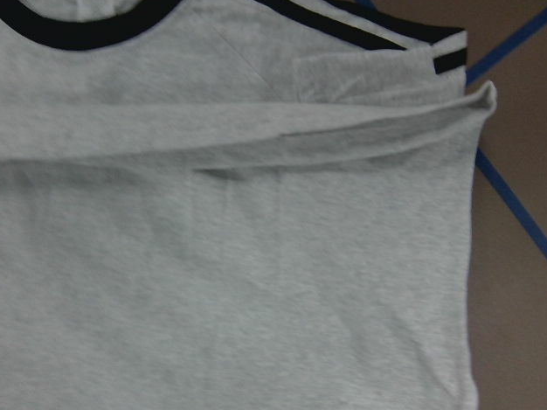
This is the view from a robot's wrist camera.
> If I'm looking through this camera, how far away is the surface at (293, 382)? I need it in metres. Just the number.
0.288
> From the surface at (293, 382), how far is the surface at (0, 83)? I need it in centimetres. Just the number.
30.1
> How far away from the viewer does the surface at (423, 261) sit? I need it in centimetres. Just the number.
30.0
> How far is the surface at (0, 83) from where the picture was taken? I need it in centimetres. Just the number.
29.0
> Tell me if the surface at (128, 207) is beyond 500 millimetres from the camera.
no
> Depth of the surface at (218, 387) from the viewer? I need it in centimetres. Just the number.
28.7
